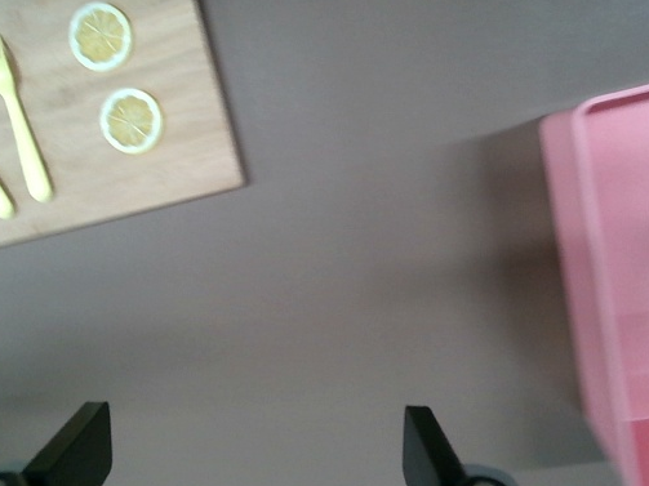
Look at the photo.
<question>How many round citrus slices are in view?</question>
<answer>Two slices</answer>
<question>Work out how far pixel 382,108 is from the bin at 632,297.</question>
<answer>28.3 cm</answer>
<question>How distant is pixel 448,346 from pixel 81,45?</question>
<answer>44.3 cm</answer>
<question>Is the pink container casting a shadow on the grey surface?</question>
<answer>Yes, there is a dark shadow on the surface beside the pink container.</answer>
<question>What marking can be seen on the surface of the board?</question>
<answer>The board has a light wood-grain pattern.</answer>
